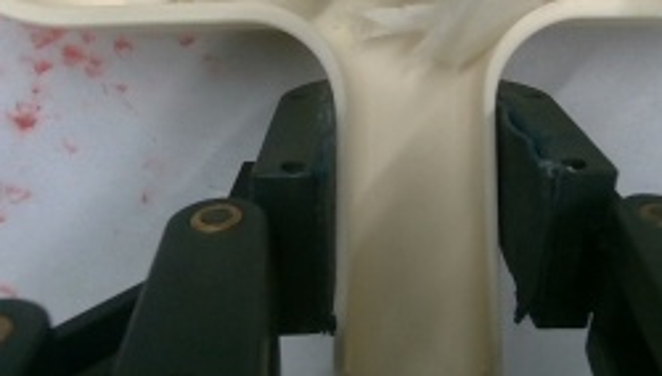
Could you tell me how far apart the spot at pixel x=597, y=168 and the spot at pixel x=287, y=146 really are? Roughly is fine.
4 centimetres
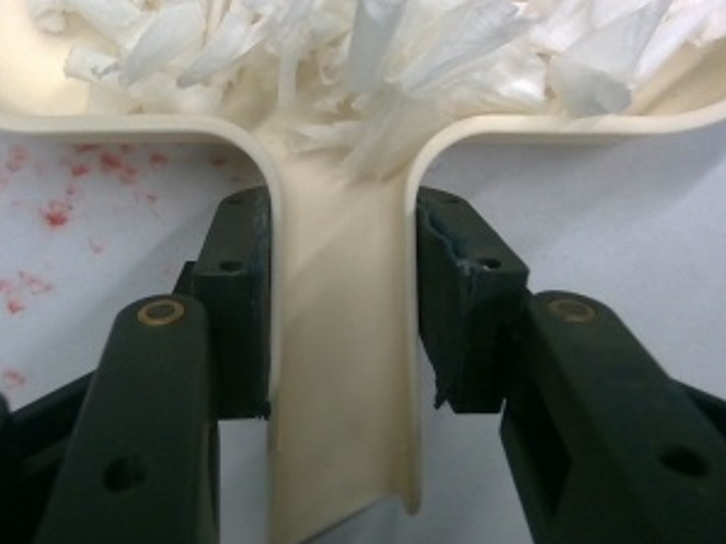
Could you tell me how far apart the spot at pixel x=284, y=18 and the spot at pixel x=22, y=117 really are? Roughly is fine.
5 centimetres
